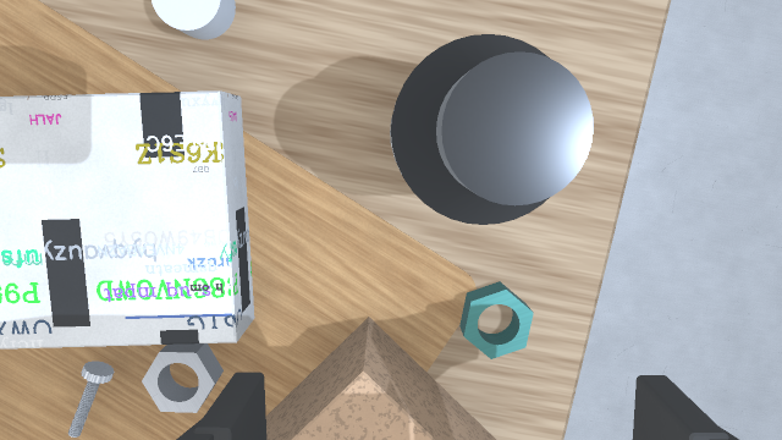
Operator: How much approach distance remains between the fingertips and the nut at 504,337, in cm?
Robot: 8.8 centimetres ahead.
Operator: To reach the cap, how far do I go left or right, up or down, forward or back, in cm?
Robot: It needs 8.7 centimetres left, 11.5 centimetres up and 7.2 centimetres forward.
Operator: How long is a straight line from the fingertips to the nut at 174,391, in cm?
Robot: The gap is 14.1 centimetres.
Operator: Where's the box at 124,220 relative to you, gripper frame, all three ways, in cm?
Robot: 11.3 centimetres left, 4.2 centimetres up and 5.9 centimetres forward in the hand's frame.
